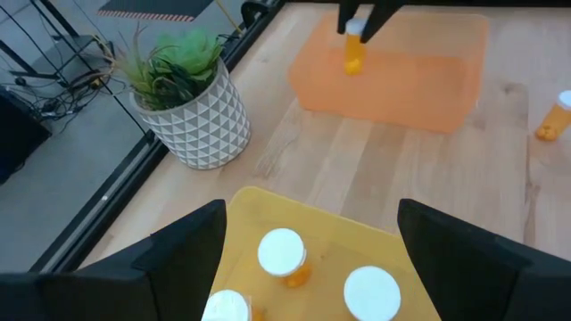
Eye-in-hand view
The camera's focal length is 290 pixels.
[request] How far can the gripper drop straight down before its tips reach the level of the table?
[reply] 230 millimetres
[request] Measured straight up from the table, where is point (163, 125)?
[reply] 104 millimetres
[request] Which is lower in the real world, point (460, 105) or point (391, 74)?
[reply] point (391, 74)
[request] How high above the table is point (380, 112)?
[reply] 20 millimetres
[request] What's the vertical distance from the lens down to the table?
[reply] 330 millimetres
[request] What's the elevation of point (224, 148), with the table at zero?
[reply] 32 millimetres
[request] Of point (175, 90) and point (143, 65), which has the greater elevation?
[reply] point (143, 65)
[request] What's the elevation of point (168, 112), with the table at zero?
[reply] 122 millimetres
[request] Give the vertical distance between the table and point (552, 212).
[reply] 0 millimetres
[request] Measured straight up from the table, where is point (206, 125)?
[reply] 83 millimetres
